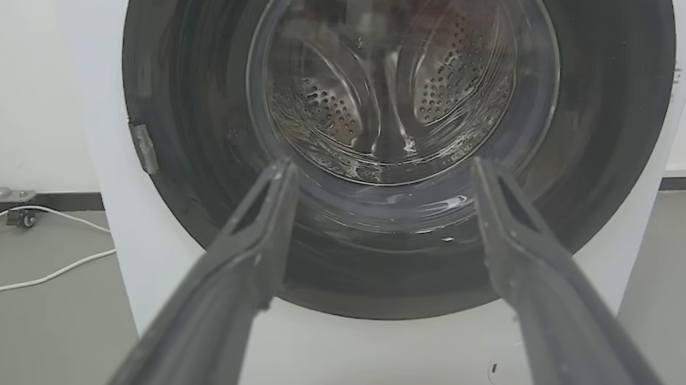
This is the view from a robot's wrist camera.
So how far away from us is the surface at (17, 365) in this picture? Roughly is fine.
The distance from the camera to the surface at (17, 365) is 0.79m.
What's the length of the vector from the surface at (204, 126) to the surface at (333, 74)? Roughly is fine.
Straight-line distance, the surface at (204, 126) to the surface at (333, 74): 0.14m.
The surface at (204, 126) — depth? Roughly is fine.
In this image, the depth of the surface at (204, 126) is roughly 0.43m.
